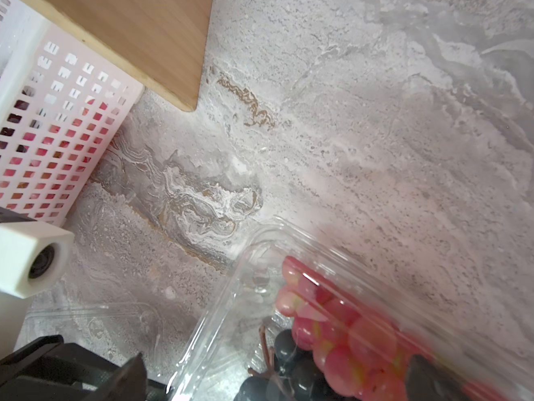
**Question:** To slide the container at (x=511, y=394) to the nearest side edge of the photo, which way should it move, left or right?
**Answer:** Right.

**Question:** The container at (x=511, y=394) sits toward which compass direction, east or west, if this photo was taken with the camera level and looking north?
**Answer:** East.

